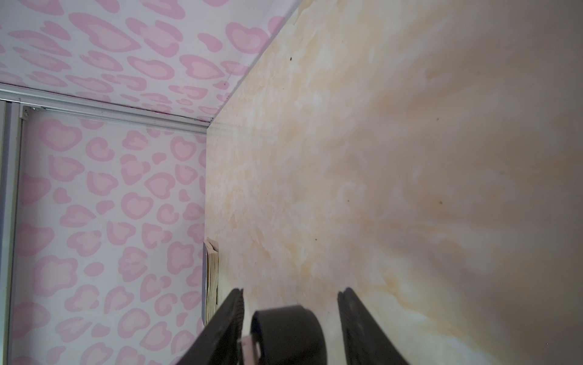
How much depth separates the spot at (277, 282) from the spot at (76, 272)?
0.281 metres.
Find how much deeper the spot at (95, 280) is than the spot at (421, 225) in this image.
0.418 metres.
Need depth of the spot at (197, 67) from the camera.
0.368 metres.
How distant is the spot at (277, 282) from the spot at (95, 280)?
0.584 metres.
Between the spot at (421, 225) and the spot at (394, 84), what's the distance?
0.074 metres.
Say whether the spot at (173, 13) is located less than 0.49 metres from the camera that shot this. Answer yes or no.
Yes.
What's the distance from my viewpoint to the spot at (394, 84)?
0.117 metres.
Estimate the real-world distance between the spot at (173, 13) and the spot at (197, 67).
0.110 metres.
